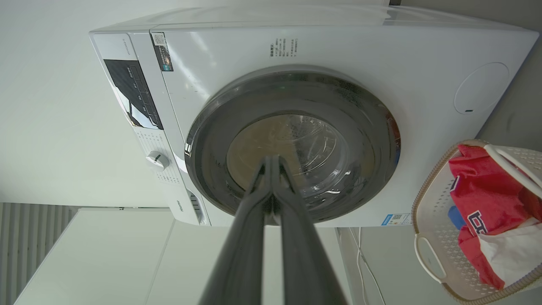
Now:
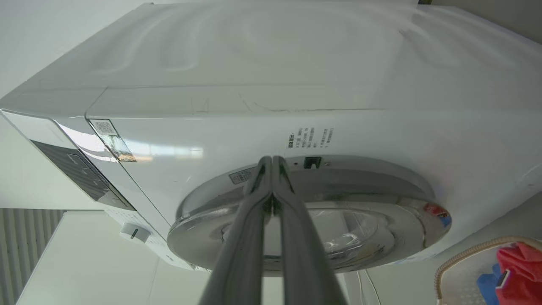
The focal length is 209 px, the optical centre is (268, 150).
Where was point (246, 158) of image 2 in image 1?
[243, 67]
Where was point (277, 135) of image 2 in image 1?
[262, 45]
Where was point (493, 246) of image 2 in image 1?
[446, 161]
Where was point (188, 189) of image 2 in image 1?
[203, 100]
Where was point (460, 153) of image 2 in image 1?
[393, 67]
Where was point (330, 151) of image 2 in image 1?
[298, 60]
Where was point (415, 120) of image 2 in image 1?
[349, 34]
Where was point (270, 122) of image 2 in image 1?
[257, 35]
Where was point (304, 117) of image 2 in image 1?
[278, 31]
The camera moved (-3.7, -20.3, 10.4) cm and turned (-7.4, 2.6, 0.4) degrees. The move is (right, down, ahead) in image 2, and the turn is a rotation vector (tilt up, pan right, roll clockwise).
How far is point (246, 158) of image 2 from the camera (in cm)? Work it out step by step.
In image 1: (243, 67)
Lens distortion: small
With the camera's turn undone = (243, 67) rotated by (7.4, -2.6, -0.4) degrees = (231, 33)
Parallax in y = 33 - 158 = -125 px
Pixels from centre = 33 - 150 = -117 px
Depth = (focal length · move down - pixels from centre · move ahead) / parallax = (209 · (-20.3) - (-117) · 10.4) / (-125) = (-4242.7 - (-1216.8)) / (-125) = -3025.9 / (-125) = 24.2 cm
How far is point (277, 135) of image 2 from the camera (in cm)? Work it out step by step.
In image 1: (262, 45)
Lens distortion: small
With the camera's turn undone = (262, 45) rotated by (7.4, -2.6, -0.4) degrees = (251, 8)
Parallax in y = 8 - 135 = -127 px
Pixels from centre = 8 - 150 = -142 px
Depth = (focal length · move down - pixels from centre · move ahead) / parallax = (209 · (-20.3) - (-142) · 10.4) / (-127) = (-4242.7 - (-1476.8)) / (-127) = -2765.9 / (-127) = 21.8 cm
